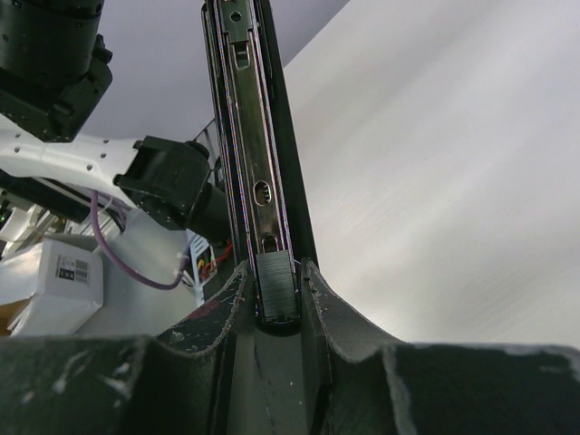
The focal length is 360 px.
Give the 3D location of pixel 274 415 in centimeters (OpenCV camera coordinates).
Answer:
(-1.3, 16.6, 30.0)

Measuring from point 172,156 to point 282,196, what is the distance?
26.5 cm

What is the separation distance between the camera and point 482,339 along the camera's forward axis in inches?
9.15

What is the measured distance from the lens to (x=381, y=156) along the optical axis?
0.37m

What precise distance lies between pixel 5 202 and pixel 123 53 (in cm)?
67.0

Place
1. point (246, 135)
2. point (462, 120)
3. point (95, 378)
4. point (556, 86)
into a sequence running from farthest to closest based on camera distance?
1. point (462, 120)
2. point (556, 86)
3. point (246, 135)
4. point (95, 378)

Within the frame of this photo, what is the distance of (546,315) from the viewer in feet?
0.71

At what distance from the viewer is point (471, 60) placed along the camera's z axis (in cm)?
35.1

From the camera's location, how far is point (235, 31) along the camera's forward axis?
0.507 feet

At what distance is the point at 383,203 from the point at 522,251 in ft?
0.41

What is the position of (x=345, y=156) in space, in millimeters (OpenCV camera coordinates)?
(63, -73, 404)

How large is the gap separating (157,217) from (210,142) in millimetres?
294

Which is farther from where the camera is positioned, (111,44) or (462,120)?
(111,44)

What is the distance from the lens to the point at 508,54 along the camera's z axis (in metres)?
0.33

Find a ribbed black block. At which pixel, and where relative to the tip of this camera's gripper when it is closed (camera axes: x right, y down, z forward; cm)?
(276, 289), offset (-0.1, 0.6, -1.5)

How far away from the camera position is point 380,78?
43.1 cm

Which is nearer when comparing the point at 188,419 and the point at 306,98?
the point at 188,419

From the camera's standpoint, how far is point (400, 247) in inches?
11.95
